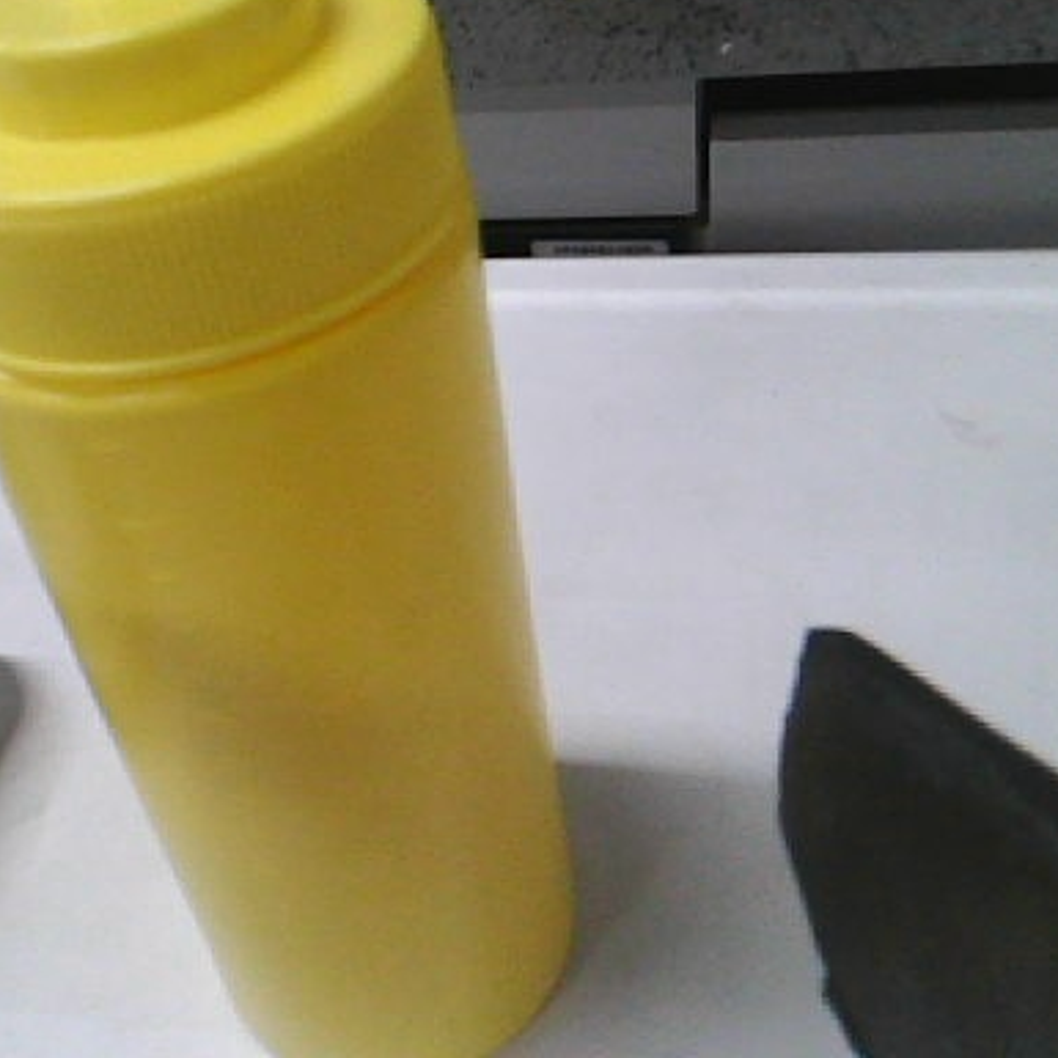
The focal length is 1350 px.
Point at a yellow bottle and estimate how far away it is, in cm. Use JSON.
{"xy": [166, 163], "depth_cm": 12.0}
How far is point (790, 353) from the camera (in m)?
0.34
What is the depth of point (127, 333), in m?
0.12
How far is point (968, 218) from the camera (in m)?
0.37
